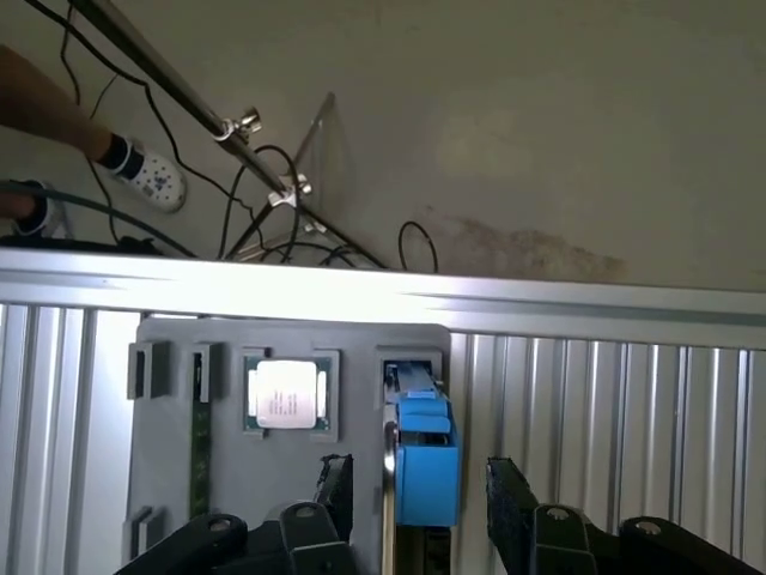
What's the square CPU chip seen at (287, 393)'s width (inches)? 2.0 in.
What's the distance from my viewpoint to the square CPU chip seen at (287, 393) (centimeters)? 29.0 cm.
